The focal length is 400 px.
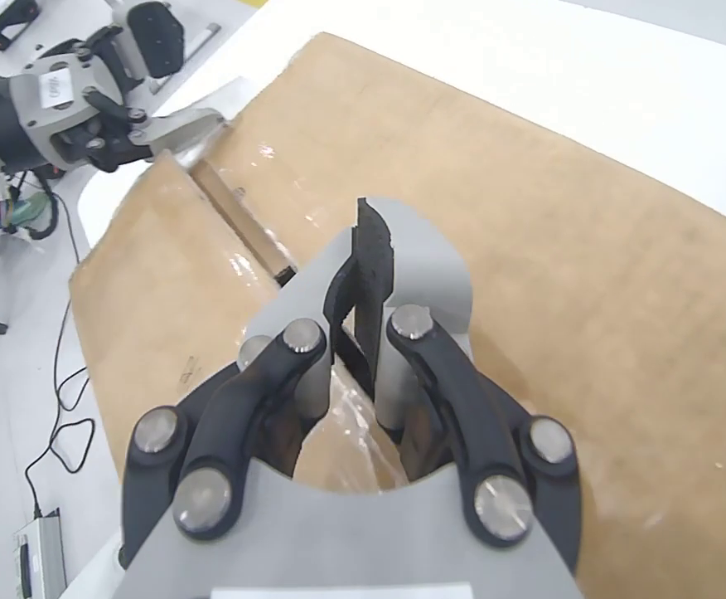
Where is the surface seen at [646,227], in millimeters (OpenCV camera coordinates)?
(94, -23, 128)

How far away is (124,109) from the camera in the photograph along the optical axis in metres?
0.22

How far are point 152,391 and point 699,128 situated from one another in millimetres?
404

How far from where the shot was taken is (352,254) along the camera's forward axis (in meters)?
0.11

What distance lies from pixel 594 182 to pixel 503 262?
4.5 centimetres

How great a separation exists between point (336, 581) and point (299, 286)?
0.204ft

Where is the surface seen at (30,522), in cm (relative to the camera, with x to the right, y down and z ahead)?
(-99.5, 66.9, 122.6)

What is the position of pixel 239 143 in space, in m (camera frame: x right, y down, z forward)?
(-0.076, -0.091, 0.223)

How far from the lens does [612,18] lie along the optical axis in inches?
12.84

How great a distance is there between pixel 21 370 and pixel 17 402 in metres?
0.12

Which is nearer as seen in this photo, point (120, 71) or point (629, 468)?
point (629, 468)

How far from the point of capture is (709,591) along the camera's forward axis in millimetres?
97

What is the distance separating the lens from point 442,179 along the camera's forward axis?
0.540ft

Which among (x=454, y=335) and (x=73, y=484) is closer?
(x=454, y=335)

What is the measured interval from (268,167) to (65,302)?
1689 millimetres

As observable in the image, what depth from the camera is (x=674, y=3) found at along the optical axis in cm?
92.5

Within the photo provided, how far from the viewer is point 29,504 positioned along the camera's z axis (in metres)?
1.25

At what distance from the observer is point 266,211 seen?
0.20 metres

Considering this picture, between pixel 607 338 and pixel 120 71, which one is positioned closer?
pixel 607 338

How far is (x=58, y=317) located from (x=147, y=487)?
180.9cm

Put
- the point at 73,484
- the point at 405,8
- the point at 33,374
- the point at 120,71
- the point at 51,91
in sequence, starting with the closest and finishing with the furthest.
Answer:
the point at 51,91
the point at 120,71
the point at 405,8
the point at 73,484
the point at 33,374

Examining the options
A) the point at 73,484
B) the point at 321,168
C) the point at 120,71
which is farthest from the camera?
the point at 73,484

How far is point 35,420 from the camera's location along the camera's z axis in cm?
135.8
